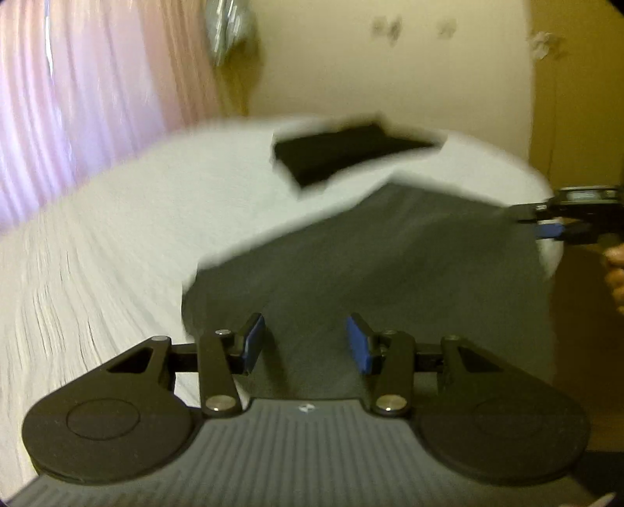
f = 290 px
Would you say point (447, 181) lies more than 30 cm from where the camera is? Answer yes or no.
yes
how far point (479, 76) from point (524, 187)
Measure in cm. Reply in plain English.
The distance separating point (479, 76) and point (524, 187) is roughly 106.9 cm.
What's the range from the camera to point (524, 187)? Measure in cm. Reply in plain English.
Measured from the camera, point (524, 187) is 40.0 cm away.
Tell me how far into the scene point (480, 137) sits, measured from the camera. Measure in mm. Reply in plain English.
Point (480, 137) lies at roughly 1221 mm from the camera.
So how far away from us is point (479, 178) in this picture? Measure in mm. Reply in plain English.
Relative to the camera, point (479, 178) sits at a depth of 437 mm.
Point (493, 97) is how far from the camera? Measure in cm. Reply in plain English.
Point (493, 97) is at a depth of 104.7 cm.
